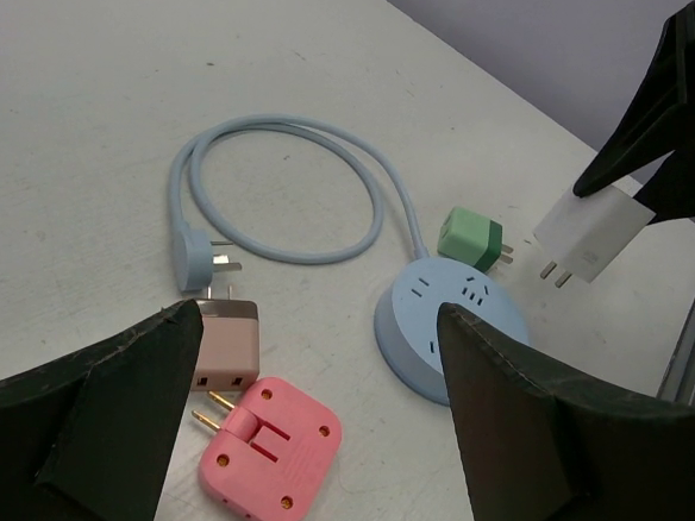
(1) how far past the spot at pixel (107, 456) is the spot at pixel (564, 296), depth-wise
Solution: The offset in depth of the spot at pixel (564, 296) relative to the spot at pixel (107, 456) is 31.8 centimetres.
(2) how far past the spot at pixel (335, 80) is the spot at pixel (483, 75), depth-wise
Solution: The offset in depth of the spot at pixel (483, 75) relative to the spot at pixel (335, 80) is 15.1 centimetres.
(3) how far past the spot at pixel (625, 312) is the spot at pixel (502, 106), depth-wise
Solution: The offset in depth of the spot at pixel (502, 106) relative to the spot at pixel (625, 312) is 19.0 centimetres.
